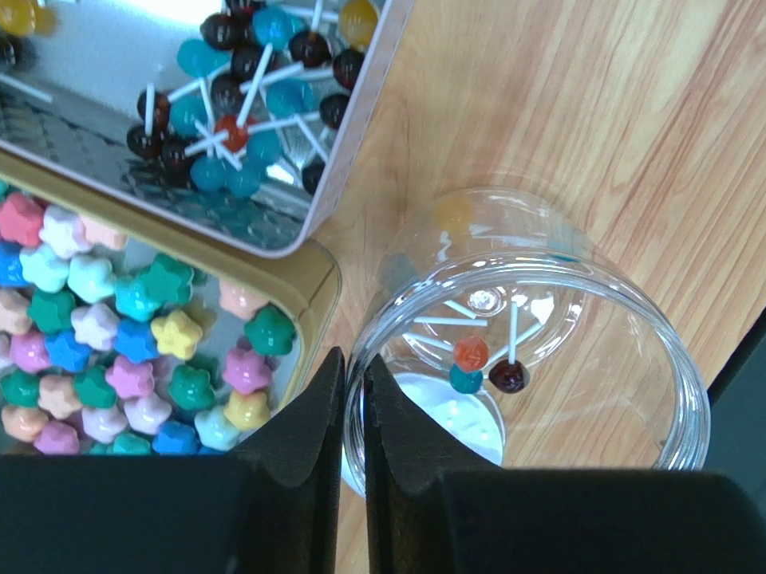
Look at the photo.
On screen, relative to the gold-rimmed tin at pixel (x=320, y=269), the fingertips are lower.
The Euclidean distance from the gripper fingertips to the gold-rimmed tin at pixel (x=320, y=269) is 7 centimeters.
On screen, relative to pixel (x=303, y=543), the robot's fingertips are higher.
